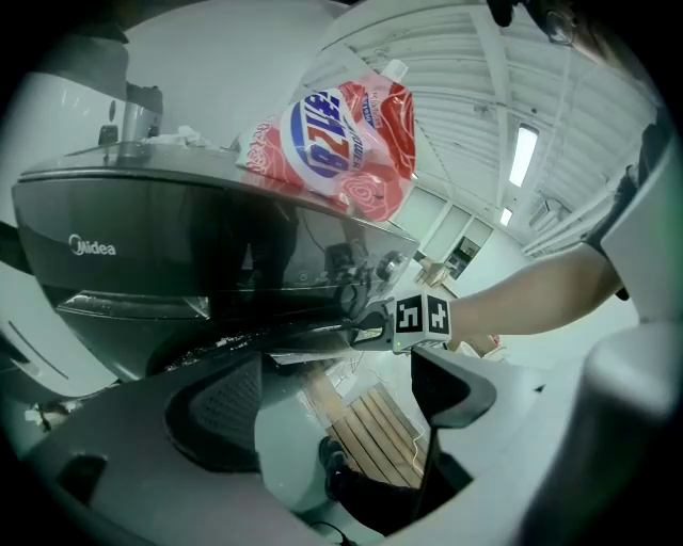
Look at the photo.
how far behind the point at <354, 395>, depth-wise, is the point at <432, 245>? A rough figure will do. Say it as you would aloud.
three hundred seventy-four centimetres
how far behind the point at <273, 179>, depth-wise, is the point at <393, 255>? A rough figure will do. Say it as you would aloud.
twelve centimetres
how far behind the point at <441, 316>, depth-wise, is the point at <404, 219>? A rough figure will do. Say it as you would aloud.
four hundred eighty-seven centimetres
In this image, is the point at <291, 298> over 10 centimetres away from the camera? Answer yes or no.
yes
Estimate the true distance between the point at <432, 245> and the point at <404, 219>. A rough figure will do. Say it as you would aloud.
one hundred twenty-nine centimetres
